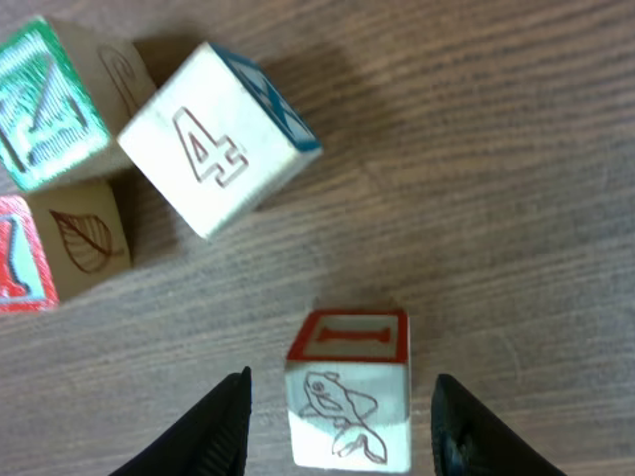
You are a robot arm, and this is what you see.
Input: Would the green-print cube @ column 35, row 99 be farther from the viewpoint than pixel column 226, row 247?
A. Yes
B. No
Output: B. No
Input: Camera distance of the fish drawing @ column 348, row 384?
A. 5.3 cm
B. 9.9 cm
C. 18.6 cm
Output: B. 9.9 cm
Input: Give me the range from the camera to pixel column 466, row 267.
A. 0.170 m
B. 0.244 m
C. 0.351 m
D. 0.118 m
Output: D. 0.118 m
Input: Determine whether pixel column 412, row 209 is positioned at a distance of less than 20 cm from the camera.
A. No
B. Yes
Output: B. Yes
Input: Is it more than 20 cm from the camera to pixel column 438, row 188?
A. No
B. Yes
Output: A. No
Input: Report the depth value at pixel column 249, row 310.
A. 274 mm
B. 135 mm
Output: B. 135 mm
